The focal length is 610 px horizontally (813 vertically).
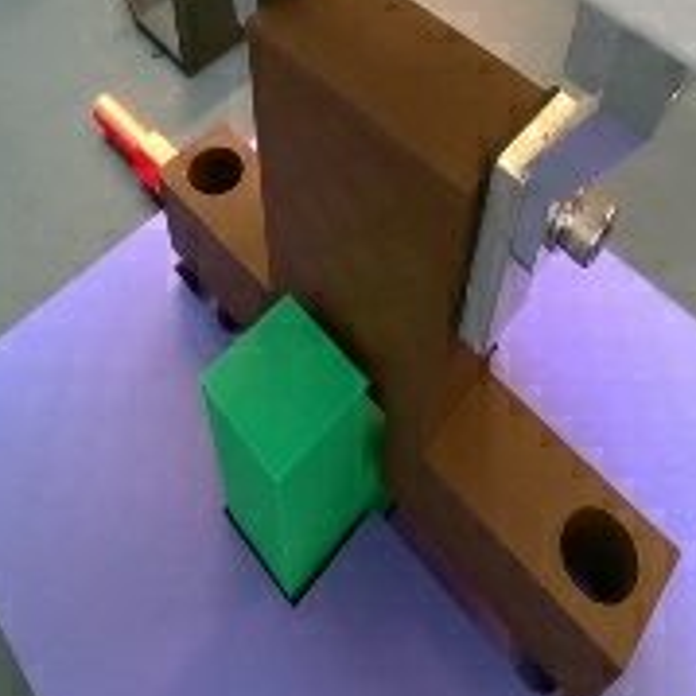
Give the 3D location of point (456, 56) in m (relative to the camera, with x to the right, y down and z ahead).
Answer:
(0.024, -0.047, 0.131)

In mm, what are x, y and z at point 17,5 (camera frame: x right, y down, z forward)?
(-232, -180, 417)

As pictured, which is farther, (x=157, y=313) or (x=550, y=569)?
(x=157, y=313)

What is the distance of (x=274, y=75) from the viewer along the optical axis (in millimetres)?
138

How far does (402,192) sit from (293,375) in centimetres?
4.8

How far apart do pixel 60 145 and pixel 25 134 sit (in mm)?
25

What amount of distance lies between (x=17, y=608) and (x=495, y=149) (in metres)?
0.163

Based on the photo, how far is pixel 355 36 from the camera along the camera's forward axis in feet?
0.437

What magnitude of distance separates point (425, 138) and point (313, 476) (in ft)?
0.228

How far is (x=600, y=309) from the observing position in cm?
23.5

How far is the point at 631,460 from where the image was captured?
0.206 meters

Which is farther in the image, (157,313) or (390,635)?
(157,313)

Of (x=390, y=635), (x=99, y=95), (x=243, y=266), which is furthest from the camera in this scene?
(x=99, y=95)

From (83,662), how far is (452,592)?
0.113 meters

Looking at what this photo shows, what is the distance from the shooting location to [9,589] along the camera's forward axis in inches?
7.07

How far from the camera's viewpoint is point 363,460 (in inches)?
6.88

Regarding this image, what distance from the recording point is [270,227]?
17.2 cm

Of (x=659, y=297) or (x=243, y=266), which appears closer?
(x=243, y=266)

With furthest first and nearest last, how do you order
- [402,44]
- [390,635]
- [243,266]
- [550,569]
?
[243,266] > [390,635] > [550,569] > [402,44]

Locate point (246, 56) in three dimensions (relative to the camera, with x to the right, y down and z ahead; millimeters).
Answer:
(-66, -143, 394)

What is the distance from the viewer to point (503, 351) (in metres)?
0.225

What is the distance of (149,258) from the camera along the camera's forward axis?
0.789 ft

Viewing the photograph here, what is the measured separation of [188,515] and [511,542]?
9.8 cm
